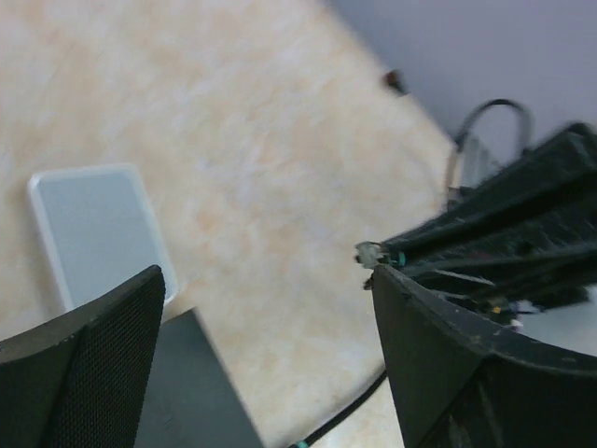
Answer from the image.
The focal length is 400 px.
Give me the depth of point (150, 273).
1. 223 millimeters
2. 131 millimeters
2
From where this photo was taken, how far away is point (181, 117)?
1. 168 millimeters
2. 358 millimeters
2
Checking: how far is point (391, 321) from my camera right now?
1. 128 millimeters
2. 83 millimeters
1
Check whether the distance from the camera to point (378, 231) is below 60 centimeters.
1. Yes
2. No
1
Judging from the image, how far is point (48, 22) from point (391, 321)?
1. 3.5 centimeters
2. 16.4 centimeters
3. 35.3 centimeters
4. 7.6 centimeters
3
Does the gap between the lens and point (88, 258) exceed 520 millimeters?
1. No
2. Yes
1
